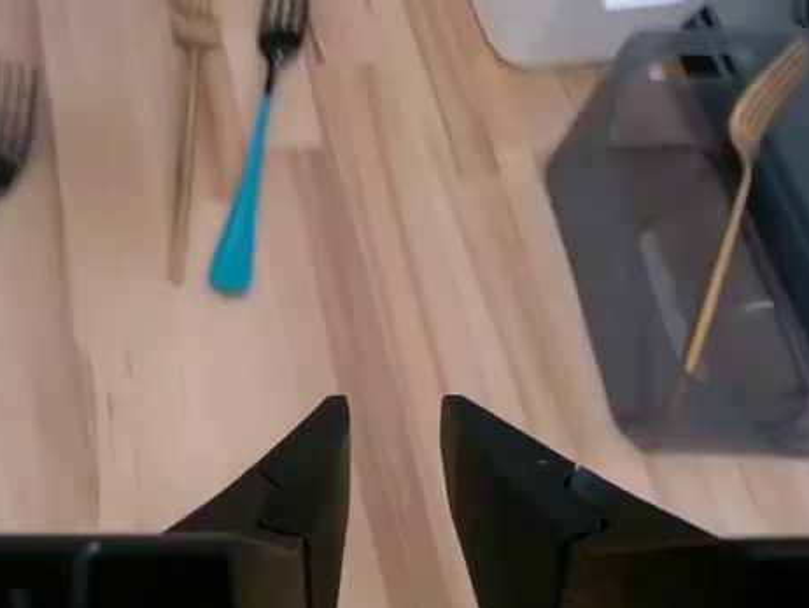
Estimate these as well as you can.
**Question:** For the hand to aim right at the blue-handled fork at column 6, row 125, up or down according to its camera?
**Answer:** up

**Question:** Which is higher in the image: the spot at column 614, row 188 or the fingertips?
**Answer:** the spot at column 614, row 188

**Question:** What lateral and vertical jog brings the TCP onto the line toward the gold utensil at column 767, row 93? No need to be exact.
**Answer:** right by 21 centimetres; up by 6 centimetres

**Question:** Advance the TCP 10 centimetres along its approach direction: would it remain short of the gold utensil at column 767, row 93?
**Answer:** yes

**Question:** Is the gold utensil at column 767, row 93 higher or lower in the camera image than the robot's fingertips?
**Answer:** higher

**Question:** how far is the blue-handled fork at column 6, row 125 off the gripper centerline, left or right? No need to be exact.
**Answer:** left by 18 centimetres

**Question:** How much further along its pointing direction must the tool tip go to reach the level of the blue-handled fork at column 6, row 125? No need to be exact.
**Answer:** 20 centimetres

